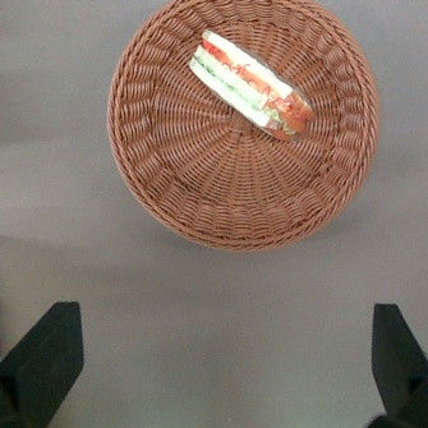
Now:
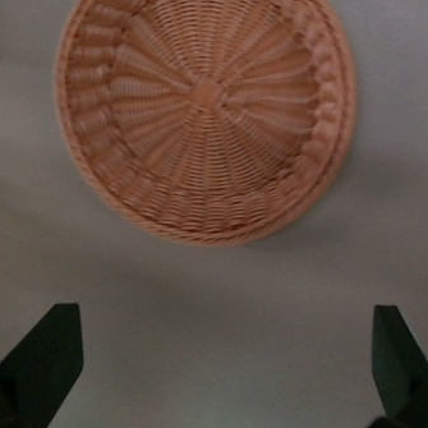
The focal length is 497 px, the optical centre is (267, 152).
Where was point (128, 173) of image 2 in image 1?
[189, 204]
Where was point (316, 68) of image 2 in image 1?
[330, 72]
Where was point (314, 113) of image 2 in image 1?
[338, 109]
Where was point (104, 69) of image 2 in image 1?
[146, 120]
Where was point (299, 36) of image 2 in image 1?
[310, 49]
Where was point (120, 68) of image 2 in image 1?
[160, 115]
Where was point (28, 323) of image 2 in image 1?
[121, 370]
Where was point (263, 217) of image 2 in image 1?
[321, 208]
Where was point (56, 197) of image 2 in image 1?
[123, 246]
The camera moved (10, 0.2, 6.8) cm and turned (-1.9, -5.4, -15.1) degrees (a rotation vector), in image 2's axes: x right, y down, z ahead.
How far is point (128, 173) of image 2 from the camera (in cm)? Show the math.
Match in image 1: (189, 204)
Lens distortion: small
Without the rotation = (189, 204) rotated by (1.9, 5.4, 15.1) degrees = (228, 171)
Shift in x = 228 - 128 = 100 px
Pixels from centre = 228 - 267 = -39 px
Depth = (focal length × move right - pixels from centre × move ahead) / shift = (497 × 10 - (-39) × 6.8) / 100 = (4970 - (-265.2)) / 100 = 5235.2 / 100 = 52.4 cm
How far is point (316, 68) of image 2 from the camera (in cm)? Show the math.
Match in image 1: (330, 72)
Lens distortion: small
Without the rotation = (330, 72) rotated by (1.9, 5.4, 15.1) degrees = (400, 79)
Shift in x = 400 - 316 = 84 px
Pixels from centre = 400 - 267 = 133 px
Depth = (focal length × move right - pixels from centre × move ahead) / shift = (497 × 10 - 133 × 6.8) / 84 = (4970 - 904.4) / 84 = 4065.6 / 84 = 48.4 cm
